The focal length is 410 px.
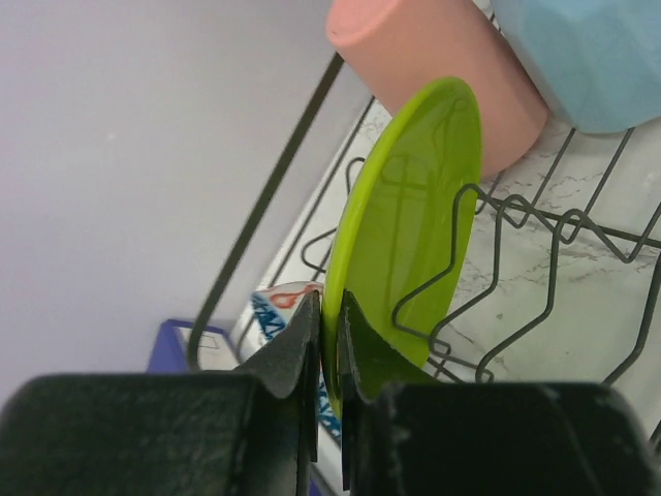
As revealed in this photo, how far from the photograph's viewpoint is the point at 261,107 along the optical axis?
38.6 centimetres

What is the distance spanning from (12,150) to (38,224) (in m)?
0.061

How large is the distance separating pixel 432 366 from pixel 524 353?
0.200 ft

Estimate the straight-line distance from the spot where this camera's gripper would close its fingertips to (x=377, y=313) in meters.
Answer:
0.048

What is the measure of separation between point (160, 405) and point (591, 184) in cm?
27.0

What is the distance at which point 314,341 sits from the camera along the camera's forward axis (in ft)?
0.317

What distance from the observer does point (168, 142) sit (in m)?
0.356

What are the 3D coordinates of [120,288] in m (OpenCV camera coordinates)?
(-0.207, 0.038, 0.385)

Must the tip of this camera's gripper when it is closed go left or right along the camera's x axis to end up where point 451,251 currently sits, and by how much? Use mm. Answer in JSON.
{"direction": "right", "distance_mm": 65}

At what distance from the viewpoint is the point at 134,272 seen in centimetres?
38.6

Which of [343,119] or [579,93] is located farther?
[343,119]

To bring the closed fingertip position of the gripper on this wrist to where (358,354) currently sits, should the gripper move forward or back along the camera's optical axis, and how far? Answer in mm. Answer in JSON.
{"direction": "back", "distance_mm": 62}

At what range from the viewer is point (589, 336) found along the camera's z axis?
0.214 metres

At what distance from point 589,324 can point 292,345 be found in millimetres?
192

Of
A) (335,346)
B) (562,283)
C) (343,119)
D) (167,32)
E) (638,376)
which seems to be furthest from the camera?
(343,119)

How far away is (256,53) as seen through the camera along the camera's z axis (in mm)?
363

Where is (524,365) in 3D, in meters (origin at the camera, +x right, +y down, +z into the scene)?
(0.108, 0.067, 0.232)

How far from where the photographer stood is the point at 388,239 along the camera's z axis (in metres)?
0.183

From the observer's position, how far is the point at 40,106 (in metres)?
0.300

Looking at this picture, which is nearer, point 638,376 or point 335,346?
point 335,346

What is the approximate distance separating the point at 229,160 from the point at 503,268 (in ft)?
0.873

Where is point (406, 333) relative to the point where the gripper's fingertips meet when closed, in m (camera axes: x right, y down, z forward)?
(0.039, 0.026, 0.066)

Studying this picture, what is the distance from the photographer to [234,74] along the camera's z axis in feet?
1.185

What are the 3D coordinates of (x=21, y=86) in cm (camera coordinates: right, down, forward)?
(-22.8, -11.8, 29.0)

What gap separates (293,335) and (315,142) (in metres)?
0.354

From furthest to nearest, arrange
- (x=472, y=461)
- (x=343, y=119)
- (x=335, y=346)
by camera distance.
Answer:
(x=343, y=119) → (x=335, y=346) → (x=472, y=461)
